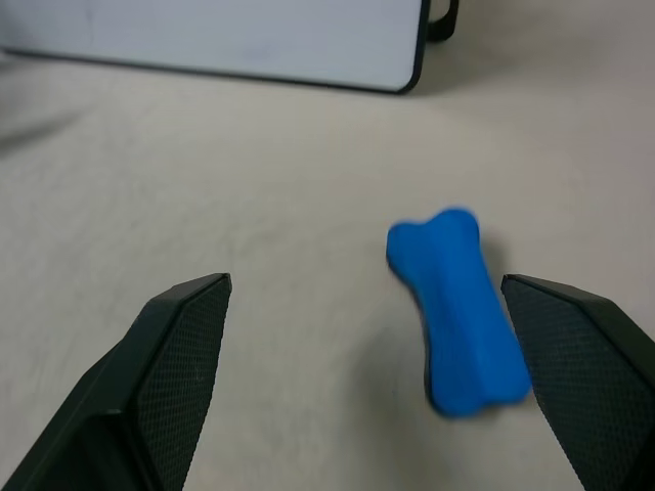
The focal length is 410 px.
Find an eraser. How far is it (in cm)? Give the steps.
Position in the image: (460, 311)
Edges: (429, 220), (485, 408)
Apparent size = √((485 - 429)² + (408 - 220)²) = 196 px
True size ≈ 7.3 cm
Distance = focal length · true size / apparent size = 410 · 7.3 / 196 = 15.3 cm
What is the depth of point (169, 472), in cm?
6.7
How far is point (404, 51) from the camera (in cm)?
21.8
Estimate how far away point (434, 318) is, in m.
0.150
